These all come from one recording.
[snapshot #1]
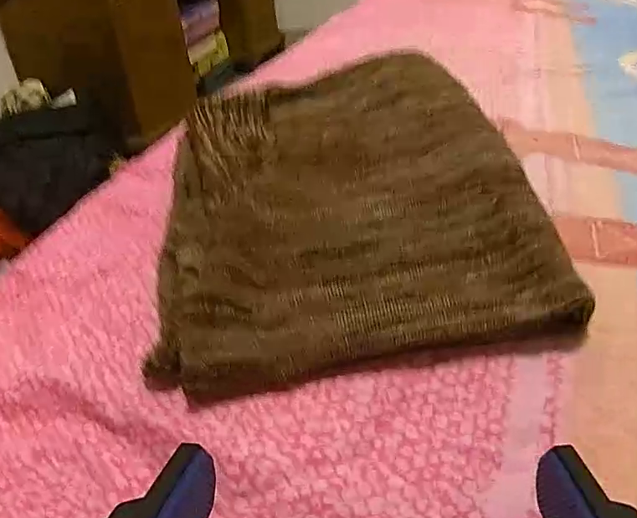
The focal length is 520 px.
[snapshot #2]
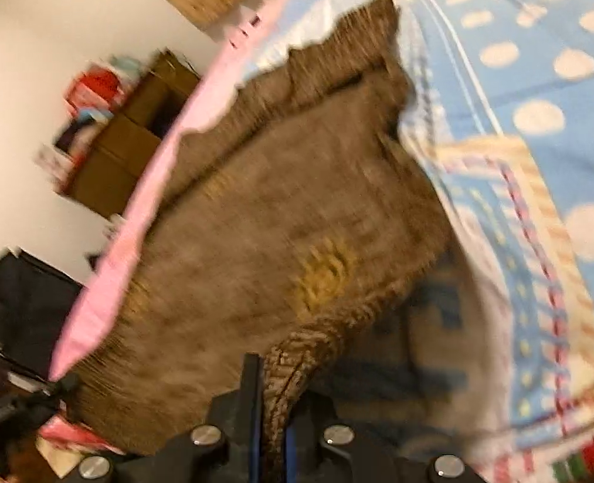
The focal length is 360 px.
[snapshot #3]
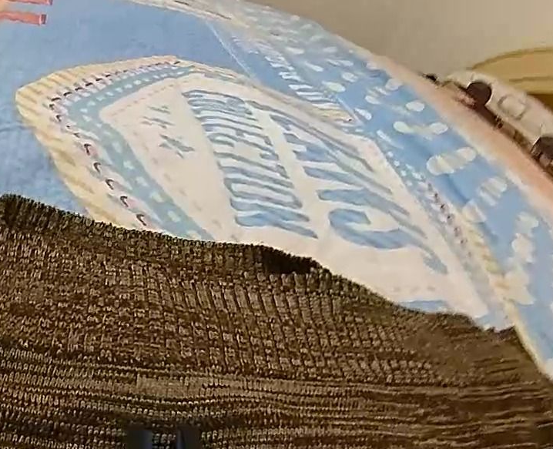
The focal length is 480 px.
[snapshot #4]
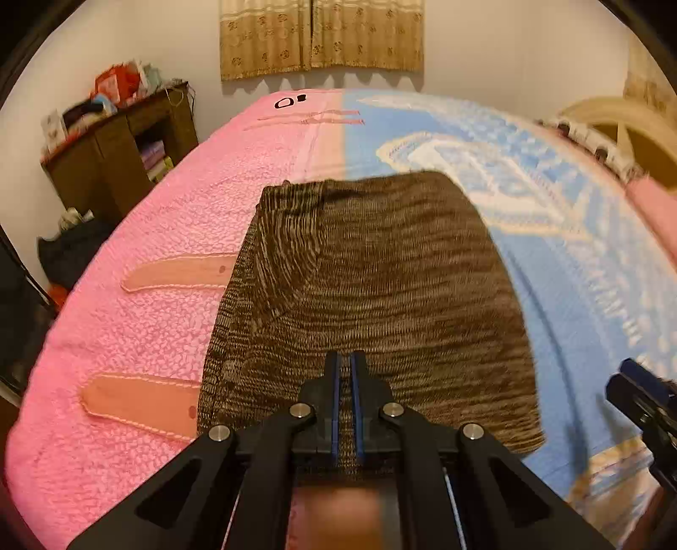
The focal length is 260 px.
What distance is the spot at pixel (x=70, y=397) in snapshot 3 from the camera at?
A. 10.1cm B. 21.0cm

A.

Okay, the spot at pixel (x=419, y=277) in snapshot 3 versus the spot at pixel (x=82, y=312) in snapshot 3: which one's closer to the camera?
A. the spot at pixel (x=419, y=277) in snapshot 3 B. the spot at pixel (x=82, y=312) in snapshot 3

B.

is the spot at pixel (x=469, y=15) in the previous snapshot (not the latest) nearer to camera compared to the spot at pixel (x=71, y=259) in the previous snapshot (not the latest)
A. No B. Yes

A.

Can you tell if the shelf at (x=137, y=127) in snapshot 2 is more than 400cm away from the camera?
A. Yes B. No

B.

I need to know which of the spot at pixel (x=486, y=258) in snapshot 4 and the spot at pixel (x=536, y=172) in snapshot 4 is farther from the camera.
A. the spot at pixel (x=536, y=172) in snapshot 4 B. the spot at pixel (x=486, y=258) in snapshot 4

A.

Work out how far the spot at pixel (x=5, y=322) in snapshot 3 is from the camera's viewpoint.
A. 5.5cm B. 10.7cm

B.

